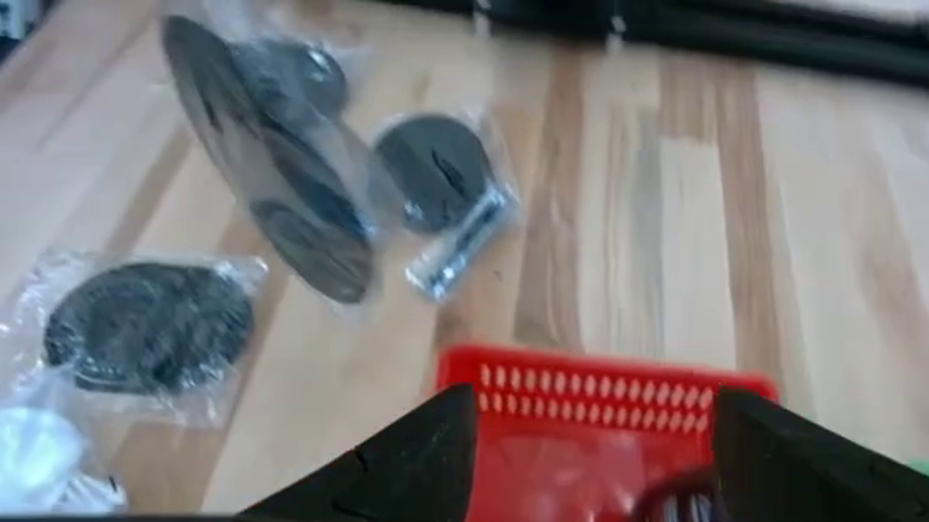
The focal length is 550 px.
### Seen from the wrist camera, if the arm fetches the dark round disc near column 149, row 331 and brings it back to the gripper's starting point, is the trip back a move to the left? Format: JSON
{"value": "no"}

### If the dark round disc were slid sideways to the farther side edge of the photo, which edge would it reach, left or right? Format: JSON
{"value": "right"}

